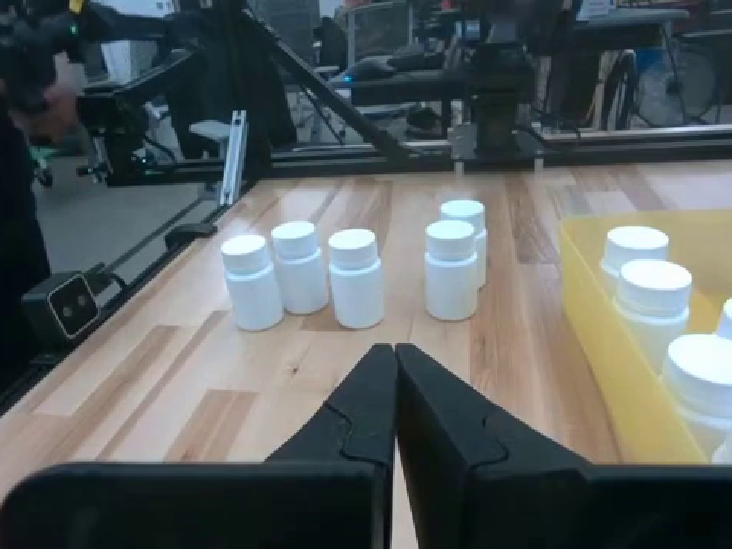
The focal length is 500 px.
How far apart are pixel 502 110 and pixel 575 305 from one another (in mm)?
407

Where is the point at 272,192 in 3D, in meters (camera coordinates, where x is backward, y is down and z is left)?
(-0.717, -0.119, 0.137)

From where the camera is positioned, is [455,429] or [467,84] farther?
[467,84]

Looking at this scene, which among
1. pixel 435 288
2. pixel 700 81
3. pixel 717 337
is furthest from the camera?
pixel 700 81

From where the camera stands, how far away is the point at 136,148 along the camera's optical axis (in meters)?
0.82

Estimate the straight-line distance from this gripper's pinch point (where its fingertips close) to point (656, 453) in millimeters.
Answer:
181

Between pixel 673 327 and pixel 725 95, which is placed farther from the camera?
pixel 725 95

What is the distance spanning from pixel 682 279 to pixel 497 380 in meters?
0.12

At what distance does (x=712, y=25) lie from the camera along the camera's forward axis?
3193 mm

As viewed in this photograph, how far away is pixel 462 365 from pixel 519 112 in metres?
0.48

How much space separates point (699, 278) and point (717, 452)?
21.6cm

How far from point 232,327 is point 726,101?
12.162 feet

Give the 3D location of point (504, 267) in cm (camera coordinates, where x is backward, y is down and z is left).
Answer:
(-45.7, -0.6, -12.6)

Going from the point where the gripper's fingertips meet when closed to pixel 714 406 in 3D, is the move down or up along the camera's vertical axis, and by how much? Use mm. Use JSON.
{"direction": "down", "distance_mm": 36}

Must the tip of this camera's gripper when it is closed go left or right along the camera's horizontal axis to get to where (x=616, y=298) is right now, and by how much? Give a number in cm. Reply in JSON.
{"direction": "right", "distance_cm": 14.2}

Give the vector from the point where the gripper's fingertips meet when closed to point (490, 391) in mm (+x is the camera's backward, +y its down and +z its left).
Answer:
(-208, 55, -72)

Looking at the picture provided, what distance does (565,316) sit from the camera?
0.38 meters

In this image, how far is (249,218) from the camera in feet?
2.08

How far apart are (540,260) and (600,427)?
208 mm

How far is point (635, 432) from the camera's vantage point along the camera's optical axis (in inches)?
10.03

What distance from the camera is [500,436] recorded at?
6.6cm

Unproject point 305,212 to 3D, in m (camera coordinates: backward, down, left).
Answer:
(-0.629, -0.079, 0.077)

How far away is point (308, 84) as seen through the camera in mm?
717

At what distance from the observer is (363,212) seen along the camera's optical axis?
61.0 cm

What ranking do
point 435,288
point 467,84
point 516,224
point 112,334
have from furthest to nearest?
1. point 467,84
2. point 516,224
3. point 112,334
4. point 435,288

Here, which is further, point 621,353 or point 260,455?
point 260,455

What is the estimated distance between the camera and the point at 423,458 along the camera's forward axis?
80 millimetres
